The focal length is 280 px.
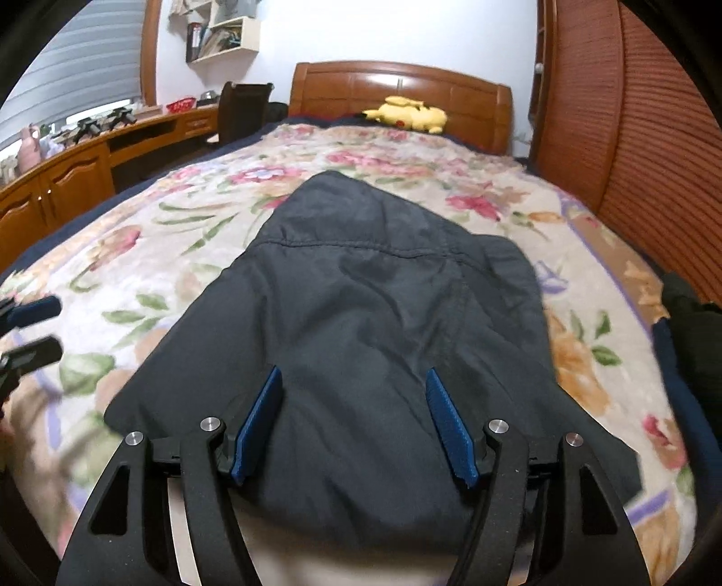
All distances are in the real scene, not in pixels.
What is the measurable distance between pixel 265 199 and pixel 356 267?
390mm

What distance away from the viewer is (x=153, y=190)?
0.594m

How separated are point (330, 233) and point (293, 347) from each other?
0.379 feet

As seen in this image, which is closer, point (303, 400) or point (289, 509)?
point (289, 509)

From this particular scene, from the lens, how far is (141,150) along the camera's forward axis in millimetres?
960

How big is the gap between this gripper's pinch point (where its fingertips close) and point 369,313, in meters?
0.044

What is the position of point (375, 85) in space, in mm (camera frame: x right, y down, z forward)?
(141, -1347, 1365)

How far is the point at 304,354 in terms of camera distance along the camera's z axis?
0.140m

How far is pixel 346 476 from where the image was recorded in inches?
3.58

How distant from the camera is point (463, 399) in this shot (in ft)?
0.290

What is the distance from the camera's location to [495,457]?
2.44 inches

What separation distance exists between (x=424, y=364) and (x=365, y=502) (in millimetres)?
76

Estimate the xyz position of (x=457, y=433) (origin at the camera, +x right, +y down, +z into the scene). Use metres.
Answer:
(0.033, 0.043, 0.076)

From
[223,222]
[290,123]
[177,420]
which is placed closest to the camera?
[177,420]

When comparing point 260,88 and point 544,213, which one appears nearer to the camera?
point 544,213

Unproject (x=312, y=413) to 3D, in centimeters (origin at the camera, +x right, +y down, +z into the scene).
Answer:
(-1.8, 4.9, 11.3)

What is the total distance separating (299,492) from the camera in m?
0.085

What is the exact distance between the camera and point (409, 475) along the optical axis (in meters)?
0.090

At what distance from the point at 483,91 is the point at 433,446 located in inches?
76.54

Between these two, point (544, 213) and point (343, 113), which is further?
point (343, 113)

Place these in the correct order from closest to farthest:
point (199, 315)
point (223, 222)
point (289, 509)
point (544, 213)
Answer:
1. point (289, 509)
2. point (199, 315)
3. point (223, 222)
4. point (544, 213)

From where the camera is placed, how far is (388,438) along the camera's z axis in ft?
0.338

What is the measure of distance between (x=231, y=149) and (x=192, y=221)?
2.656 feet

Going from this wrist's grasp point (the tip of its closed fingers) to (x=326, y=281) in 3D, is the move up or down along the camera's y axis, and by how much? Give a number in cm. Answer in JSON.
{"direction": "up", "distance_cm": 4.8}

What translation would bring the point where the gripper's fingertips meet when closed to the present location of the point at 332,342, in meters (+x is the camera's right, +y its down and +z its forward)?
(-0.012, -0.014, 0.015)

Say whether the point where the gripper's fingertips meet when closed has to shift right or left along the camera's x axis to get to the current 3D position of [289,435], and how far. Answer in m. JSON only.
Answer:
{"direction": "left", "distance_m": 0.027}

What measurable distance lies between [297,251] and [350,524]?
0.185 meters
